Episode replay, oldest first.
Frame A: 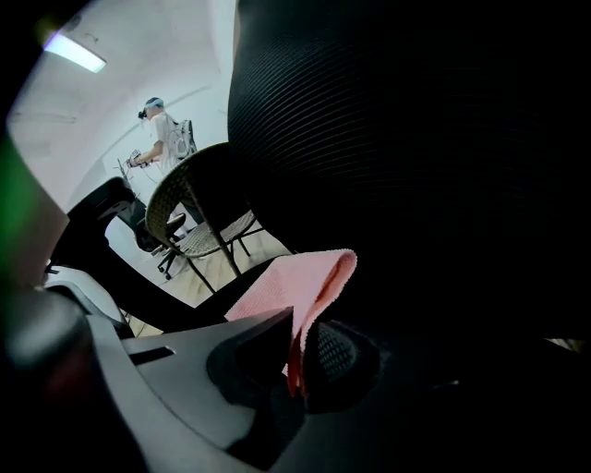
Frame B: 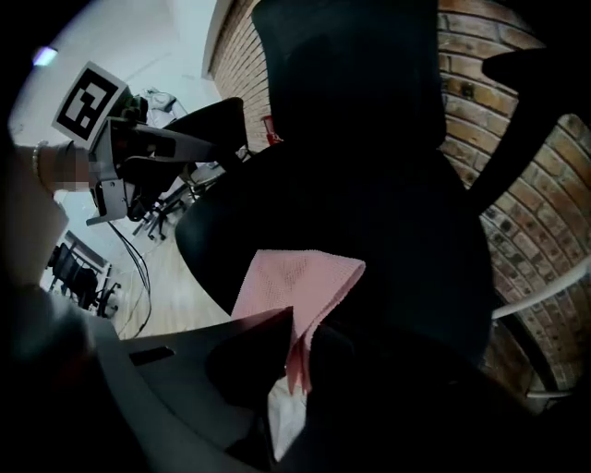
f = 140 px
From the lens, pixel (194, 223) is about 0.227 metres away.
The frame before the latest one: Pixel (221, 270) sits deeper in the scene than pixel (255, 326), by 1.049 metres.
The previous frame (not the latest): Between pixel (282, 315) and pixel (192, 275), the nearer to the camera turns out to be pixel (282, 315).
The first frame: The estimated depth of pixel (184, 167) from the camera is 0.288 metres.
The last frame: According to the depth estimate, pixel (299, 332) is 0.092 metres from the camera.
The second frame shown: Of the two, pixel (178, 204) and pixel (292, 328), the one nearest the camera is pixel (292, 328).
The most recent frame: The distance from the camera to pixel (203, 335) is 0.045 metres.
